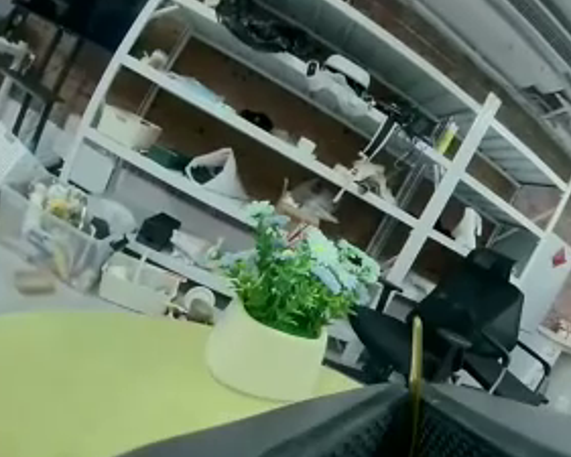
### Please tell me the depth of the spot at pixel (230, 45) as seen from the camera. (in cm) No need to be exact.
~212 cm.

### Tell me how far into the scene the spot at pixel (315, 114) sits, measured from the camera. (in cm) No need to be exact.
~238 cm.

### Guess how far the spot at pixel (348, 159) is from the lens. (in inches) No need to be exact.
~96 in.

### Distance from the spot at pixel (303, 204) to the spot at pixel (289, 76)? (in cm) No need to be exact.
~85 cm.

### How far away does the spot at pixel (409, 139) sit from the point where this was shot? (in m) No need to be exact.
~1.71 m.

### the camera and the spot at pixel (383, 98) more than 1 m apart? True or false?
True.

